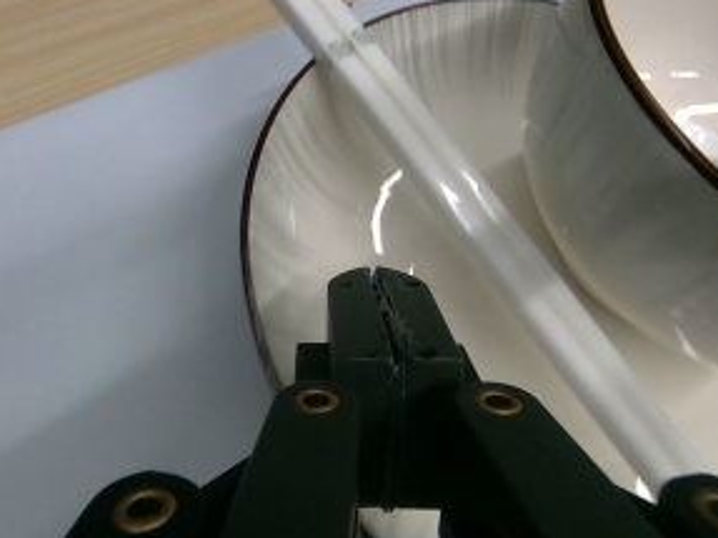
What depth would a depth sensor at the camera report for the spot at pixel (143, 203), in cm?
Roughly 14.4 cm
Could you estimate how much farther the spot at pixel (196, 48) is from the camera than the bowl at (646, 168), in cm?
Roughly 11.4 cm
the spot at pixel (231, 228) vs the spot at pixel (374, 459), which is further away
The spot at pixel (231, 228)
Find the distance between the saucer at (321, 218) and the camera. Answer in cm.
Roughly 13.7 cm
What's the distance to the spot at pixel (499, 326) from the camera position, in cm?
Roughly 14.2 cm
